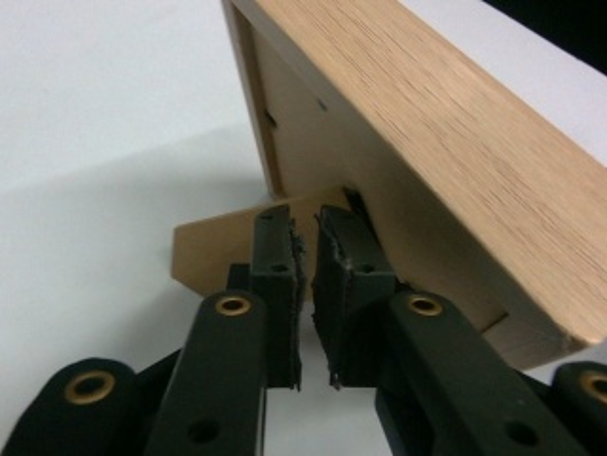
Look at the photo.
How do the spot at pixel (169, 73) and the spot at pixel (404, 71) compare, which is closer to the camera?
The spot at pixel (404, 71).

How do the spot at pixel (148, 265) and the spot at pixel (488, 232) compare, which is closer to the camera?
The spot at pixel (488, 232).

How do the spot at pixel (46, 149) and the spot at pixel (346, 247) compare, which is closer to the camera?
The spot at pixel (346, 247).

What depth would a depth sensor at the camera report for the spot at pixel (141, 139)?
21.1cm.

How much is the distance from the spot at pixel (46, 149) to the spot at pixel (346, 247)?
17.7cm.

